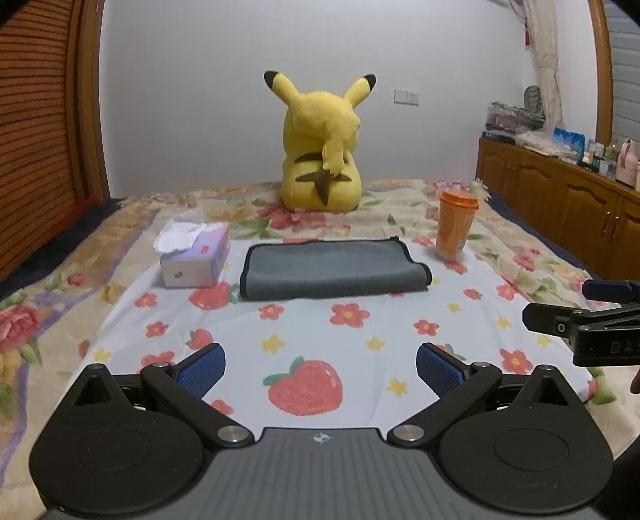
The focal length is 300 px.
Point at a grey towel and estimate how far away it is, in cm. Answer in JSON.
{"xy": [319, 268], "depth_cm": 48.7}
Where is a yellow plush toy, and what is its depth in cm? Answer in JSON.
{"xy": [321, 177], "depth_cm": 74.2}
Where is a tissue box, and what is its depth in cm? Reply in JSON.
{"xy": [196, 266], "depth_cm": 42.9}
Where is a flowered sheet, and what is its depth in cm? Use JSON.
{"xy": [83, 289], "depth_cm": 42.3}
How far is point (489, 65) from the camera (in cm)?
141.7
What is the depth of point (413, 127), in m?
1.66
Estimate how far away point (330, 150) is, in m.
0.72
